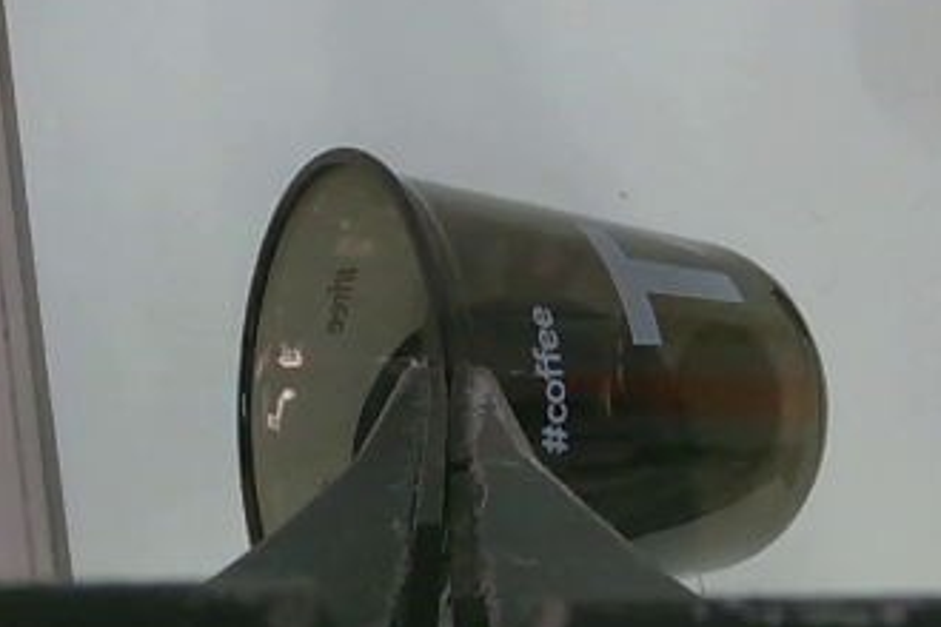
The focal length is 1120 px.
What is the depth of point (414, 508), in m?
0.096
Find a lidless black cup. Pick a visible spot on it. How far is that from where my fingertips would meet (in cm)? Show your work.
Where the fingertips would meet: pixel (446, 397), depth ≈ 14.9 cm
Lidless black cup: pixel (657, 369), depth ≈ 16.4 cm
Ahead = object depth - fingertip depth = 16.4 - 14.9 = 1.5 cm
Right of the fingertips ≈ 3.1 cm
Down from the fingertips ≈ -0.2 cm
Distance = √(ahead² + right² + down²) = √(1.5² + 3.1² + (-0.2)²) = 3.4 cm
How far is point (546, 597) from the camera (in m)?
0.077
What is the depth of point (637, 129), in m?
0.442
